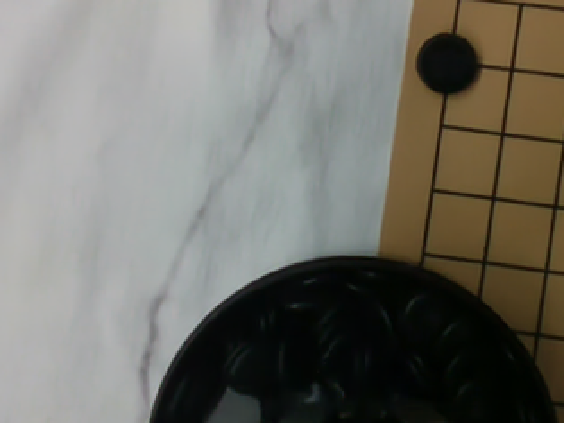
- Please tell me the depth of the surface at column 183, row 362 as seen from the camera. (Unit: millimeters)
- 260 mm
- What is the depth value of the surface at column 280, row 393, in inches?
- 10.2 in
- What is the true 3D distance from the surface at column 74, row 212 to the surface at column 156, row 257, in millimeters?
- 34 mm
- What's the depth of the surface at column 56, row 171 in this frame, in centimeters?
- 30.4 cm
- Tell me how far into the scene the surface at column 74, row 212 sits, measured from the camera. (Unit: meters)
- 0.304 m
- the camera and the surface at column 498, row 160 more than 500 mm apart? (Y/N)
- N
